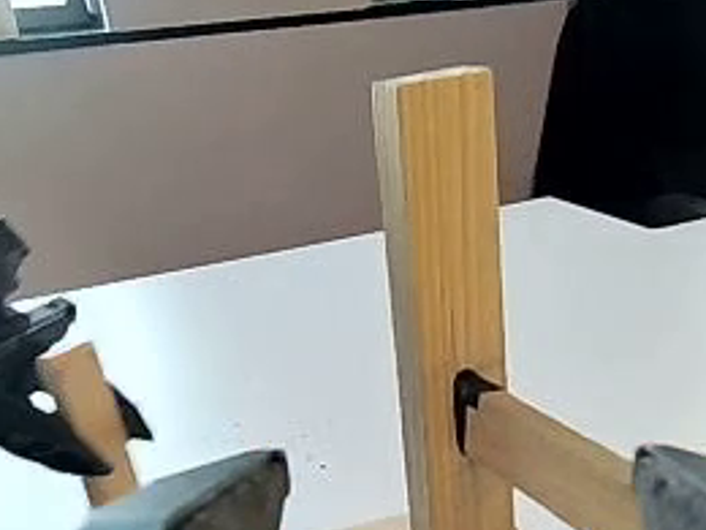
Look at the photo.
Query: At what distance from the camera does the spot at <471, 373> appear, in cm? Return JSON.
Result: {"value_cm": 26.1}
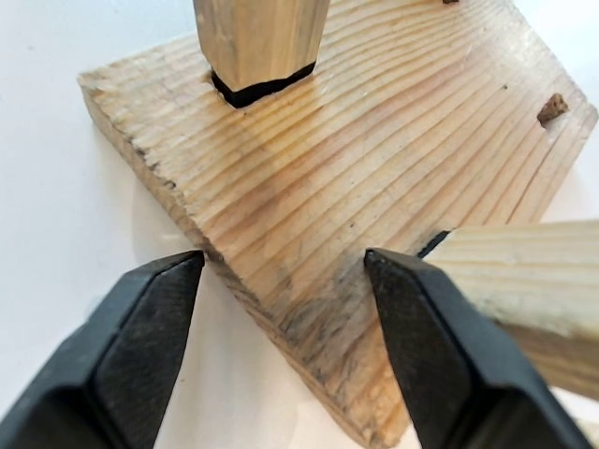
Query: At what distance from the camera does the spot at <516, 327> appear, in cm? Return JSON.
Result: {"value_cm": 6.7}
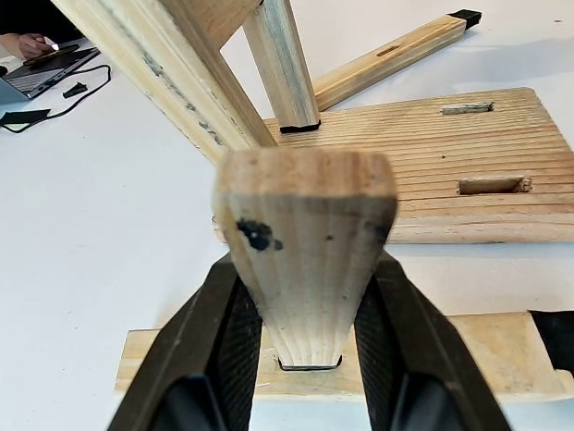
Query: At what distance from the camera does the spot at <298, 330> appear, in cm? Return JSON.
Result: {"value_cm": 8.4}
